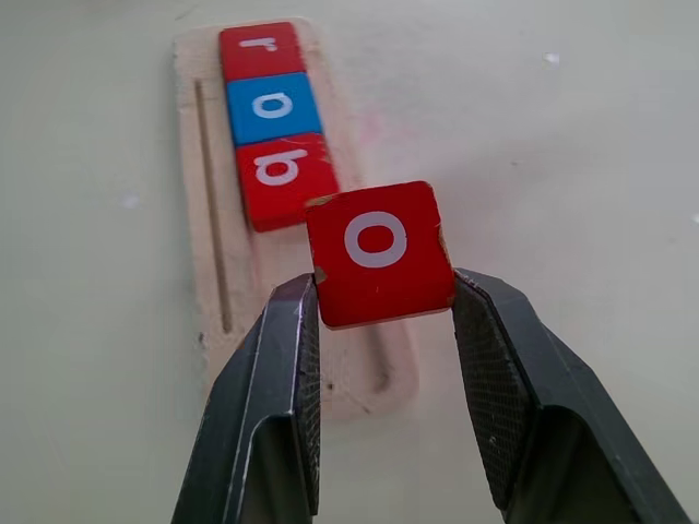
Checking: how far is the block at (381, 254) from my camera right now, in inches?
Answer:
3.9 inches
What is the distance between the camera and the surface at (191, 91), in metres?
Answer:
0.174 metres
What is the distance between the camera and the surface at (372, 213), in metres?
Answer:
0.102 metres
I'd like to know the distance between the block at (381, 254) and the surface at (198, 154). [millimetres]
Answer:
96 millimetres
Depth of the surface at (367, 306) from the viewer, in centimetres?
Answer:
9.6 centimetres
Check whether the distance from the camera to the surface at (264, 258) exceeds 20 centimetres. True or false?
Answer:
False
